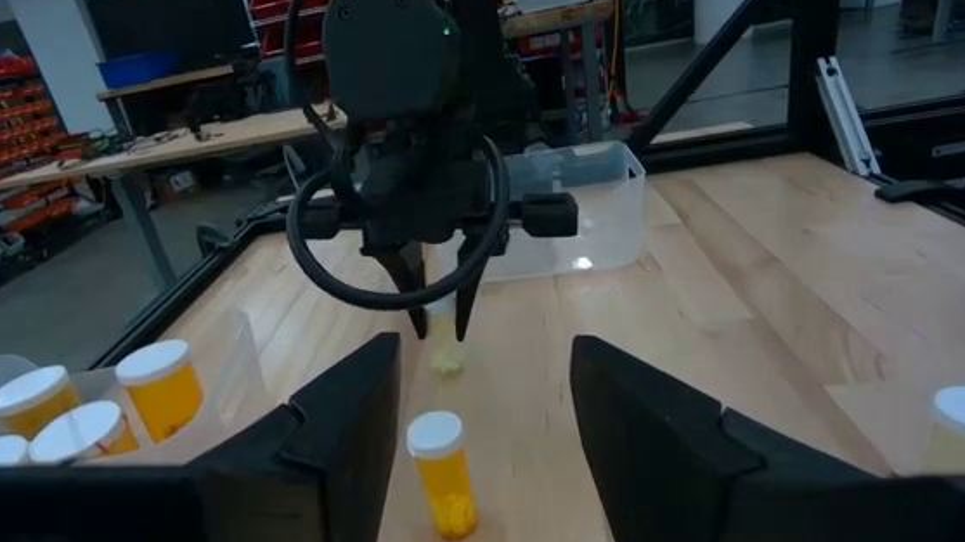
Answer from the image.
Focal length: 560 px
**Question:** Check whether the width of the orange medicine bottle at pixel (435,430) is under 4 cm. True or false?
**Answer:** True

